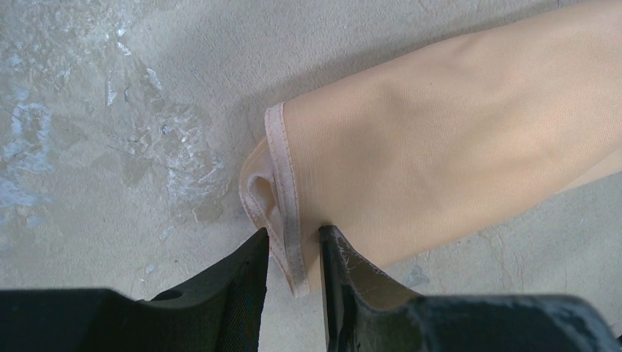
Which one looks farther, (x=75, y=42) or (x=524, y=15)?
(x=524, y=15)

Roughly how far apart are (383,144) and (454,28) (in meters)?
0.063

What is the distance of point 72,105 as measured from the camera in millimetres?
125

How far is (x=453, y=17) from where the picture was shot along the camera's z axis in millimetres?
137

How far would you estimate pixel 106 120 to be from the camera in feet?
0.423

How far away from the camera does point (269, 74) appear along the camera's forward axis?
13.3cm

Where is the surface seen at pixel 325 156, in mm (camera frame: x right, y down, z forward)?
(4, -9, 127)

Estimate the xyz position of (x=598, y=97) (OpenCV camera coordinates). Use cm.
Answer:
(11.6, -3.3, 12.8)

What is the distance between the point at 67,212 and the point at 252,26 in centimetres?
11.6

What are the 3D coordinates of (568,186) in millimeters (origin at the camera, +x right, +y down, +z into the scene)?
(130, 4, 160)

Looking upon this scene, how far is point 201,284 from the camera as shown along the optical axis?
0.269 ft

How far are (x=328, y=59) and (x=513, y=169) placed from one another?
0.311 feet

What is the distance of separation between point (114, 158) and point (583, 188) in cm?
25.3

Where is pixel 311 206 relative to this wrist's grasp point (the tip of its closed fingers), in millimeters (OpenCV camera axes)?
(6, -13, -16)

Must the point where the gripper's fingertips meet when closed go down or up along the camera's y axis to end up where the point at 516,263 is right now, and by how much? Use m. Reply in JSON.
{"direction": "down", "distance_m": 0.030}

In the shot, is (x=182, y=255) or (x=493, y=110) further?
(x=182, y=255)

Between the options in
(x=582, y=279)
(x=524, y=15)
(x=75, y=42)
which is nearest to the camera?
(x=75, y=42)

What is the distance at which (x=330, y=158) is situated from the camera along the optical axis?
5.02 inches

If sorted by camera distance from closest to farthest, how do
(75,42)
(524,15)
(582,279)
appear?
(75,42) → (524,15) → (582,279)

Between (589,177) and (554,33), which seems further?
(589,177)

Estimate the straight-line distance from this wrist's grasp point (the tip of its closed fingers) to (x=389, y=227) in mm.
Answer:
42

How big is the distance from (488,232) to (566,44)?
10.7 cm

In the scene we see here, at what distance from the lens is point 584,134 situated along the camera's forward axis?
13.3 centimetres

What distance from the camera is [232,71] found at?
130 millimetres

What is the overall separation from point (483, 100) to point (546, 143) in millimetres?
37

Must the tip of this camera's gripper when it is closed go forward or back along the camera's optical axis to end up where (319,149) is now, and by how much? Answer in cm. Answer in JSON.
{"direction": "back", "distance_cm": 2.3}

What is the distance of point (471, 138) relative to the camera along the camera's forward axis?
130 mm
